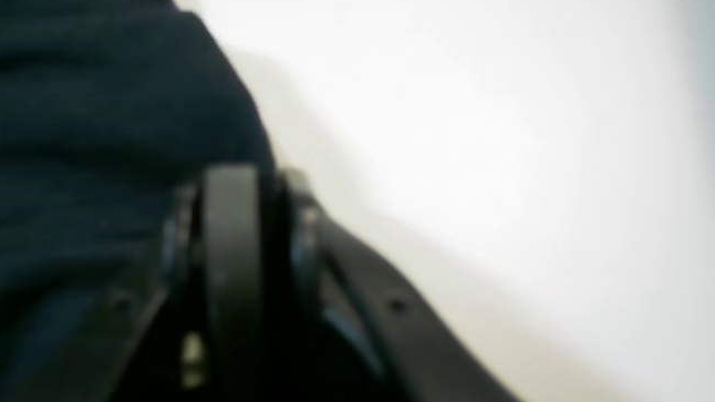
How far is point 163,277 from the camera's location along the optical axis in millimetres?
87

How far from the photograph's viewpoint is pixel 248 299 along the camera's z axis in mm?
96

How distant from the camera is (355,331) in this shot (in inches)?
3.27

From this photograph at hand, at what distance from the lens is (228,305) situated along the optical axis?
0.311 ft
